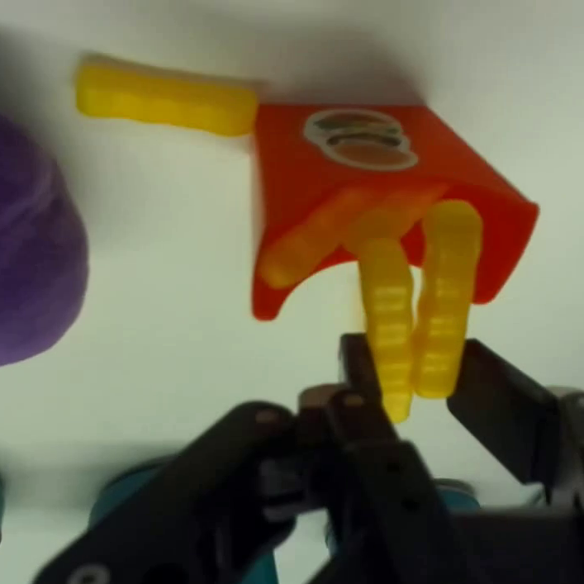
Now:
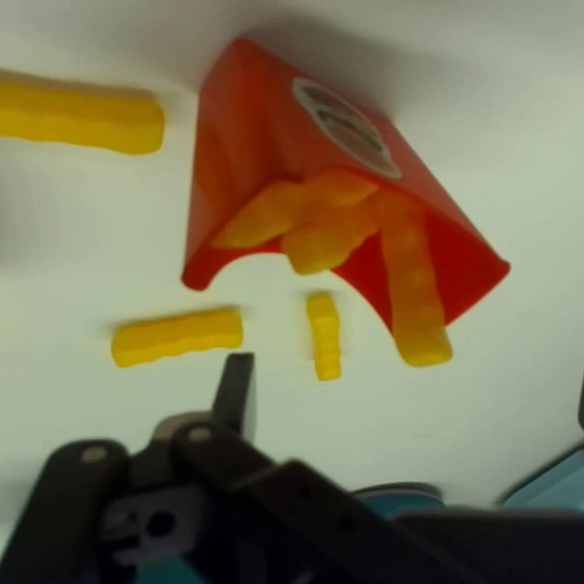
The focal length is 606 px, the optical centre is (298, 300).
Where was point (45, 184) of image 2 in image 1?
[141, 167]
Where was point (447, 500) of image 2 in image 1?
[481, 501]
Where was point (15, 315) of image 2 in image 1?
[96, 295]
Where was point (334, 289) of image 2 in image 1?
hidden
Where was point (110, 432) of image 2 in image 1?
[167, 416]
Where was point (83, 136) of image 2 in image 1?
[186, 120]
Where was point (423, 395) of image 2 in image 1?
hidden
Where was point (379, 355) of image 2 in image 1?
hidden
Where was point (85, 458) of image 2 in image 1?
on the gripper
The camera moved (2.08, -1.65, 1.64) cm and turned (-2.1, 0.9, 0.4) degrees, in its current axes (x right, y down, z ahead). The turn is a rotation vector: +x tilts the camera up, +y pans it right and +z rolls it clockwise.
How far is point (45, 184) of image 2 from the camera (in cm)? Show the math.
In image 1: (141, 167)
Lens distortion: small
Corrected for the turn = (141, 167) rotated by (2.1, -0.9, -0.4) degrees = (128, 144)
Shift in x = 128 - 45 = 83 px
Pixels from centre = 128 - 298 = -170 px
Depth = (focal length * move right - pixels from centre * move ahead) / shift = (606 * 2.08 - (-170) * 1.64) / 83 = (1260.48 - (-278.8)) / 83 = 1539.28 / 83 = 18.5 cm
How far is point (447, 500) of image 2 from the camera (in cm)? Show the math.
In image 1: (481, 501)
Lens distortion: small
Corrected for the turn = (481, 501) rotated by (2.1, -0.9, -0.4) degrees = (470, 475)
Shift in y = 475 - 500 = -25 px
Pixels from centre = 475 - 300 = 175 px
Depth = (focal length * move down - pixels from centre * move ahead) / shift = (606 * (-1.65) - 175 * 1.64) / (-25) = (-999.9 - 287) / (-25) = -1286.9 / (-25) = 51.5 cm
